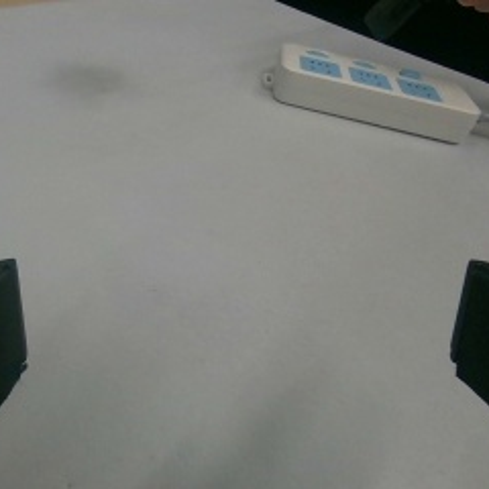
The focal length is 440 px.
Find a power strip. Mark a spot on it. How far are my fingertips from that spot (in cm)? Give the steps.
Where the fingertips would meet: at (235, 274), depth ≈ 11.4 cm
Power strip: at (390, 96), depth ≈ 35.1 cm
Forward = object depth - fingertip depth = 35.1 - 11.4 = 23.7 cm
Right of the fingertips ≈ 14.4 cm
Down from the fingertips ≈ -12.6 cm
Distance = √(forward² + right² + down²) = √(23.7² + 14.4² + (-12.6)²) = 30.5 cm
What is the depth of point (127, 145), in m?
0.282
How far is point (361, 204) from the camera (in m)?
0.280
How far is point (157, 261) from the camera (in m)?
0.214
